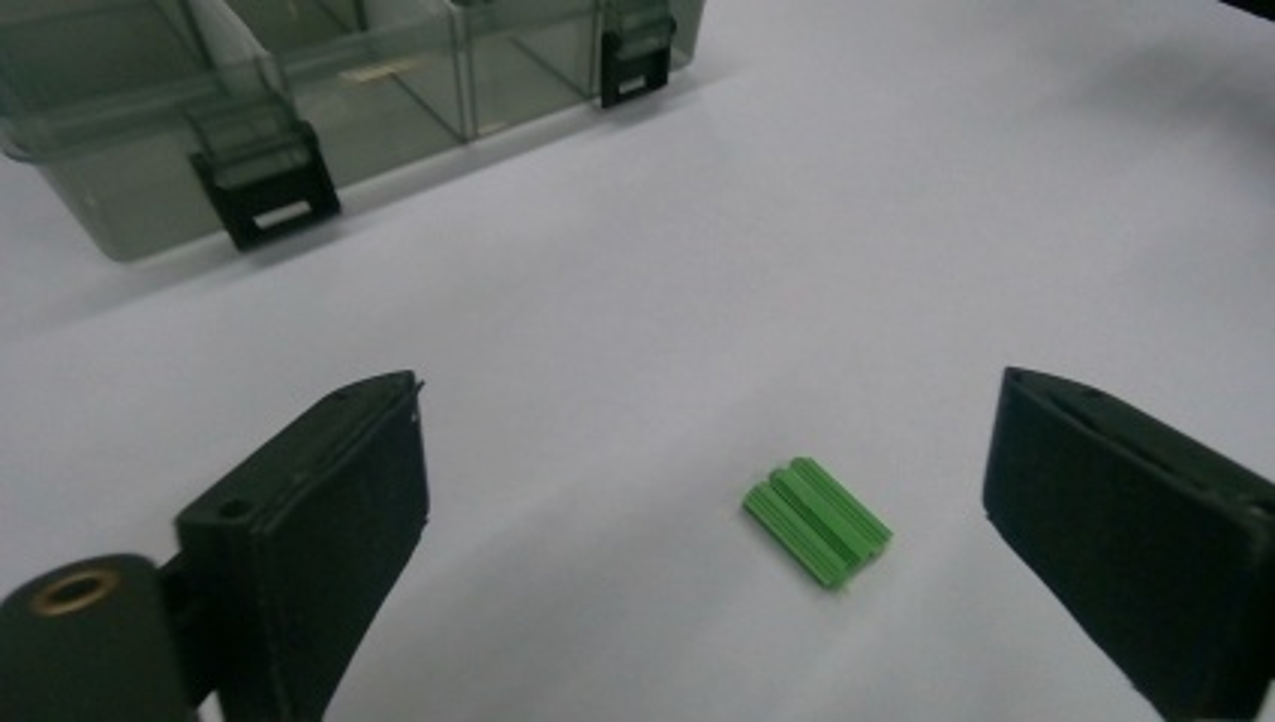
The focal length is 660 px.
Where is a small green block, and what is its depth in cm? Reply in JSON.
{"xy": [825, 527], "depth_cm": 13.7}
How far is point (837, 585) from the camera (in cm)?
13.4
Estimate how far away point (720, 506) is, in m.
0.14
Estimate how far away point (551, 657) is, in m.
0.12
